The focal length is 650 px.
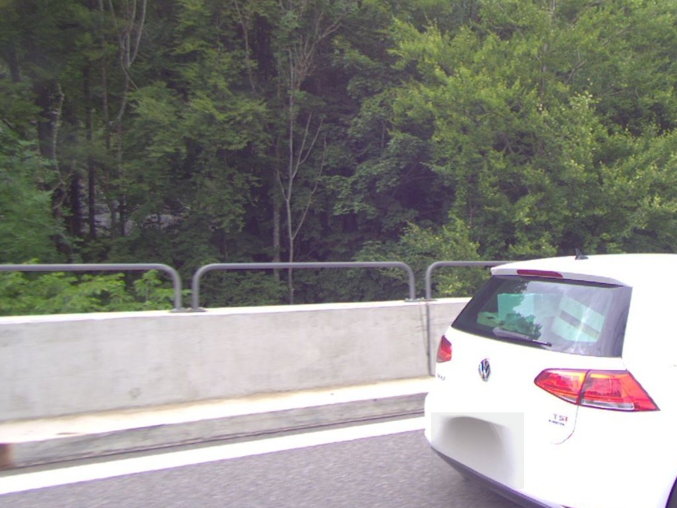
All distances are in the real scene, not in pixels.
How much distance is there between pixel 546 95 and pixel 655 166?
260cm

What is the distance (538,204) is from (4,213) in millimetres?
10781

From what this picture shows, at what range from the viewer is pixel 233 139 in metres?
16.0

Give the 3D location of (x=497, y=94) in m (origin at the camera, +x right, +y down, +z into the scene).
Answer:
(3.00, -2.89, 11.95)

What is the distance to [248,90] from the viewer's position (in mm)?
18137

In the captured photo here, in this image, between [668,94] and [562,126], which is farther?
[668,94]

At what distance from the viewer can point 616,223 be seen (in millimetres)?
11928

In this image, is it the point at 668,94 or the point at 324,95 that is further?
the point at 324,95

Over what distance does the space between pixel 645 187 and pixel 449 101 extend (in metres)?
4.04

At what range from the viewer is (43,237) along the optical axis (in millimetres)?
14304

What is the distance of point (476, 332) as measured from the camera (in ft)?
7.84

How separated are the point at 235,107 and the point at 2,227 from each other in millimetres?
5599

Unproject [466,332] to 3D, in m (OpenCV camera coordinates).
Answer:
(0.48, 0.29, 2.42)

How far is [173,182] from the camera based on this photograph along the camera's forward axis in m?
18.6

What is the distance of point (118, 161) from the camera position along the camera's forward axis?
19.4 metres

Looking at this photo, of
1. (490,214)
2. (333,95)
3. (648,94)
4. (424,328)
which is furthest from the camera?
(333,95)

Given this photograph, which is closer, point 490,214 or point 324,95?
point 490,214

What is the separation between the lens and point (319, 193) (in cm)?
1824

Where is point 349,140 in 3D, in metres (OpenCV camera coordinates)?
(0.35, -2.99, 17.96)

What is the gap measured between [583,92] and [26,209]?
36.7ft

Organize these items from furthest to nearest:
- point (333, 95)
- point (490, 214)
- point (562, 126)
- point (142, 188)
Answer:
point (333, 95), point (142, 188), point (490, 214), point (562, 126)

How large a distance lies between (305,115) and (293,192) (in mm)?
2435

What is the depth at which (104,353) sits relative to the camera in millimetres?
5396
